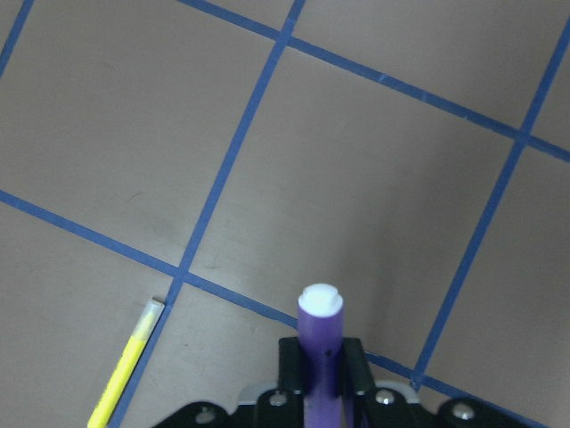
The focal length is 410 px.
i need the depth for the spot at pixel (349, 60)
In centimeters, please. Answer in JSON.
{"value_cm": 38.4}
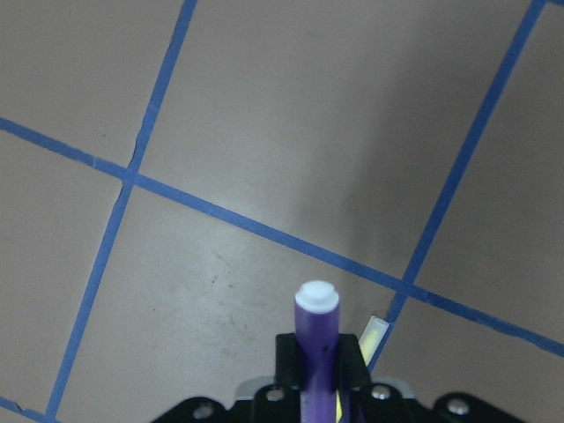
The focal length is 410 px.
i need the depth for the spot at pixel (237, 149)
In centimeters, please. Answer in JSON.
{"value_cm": 32.4}
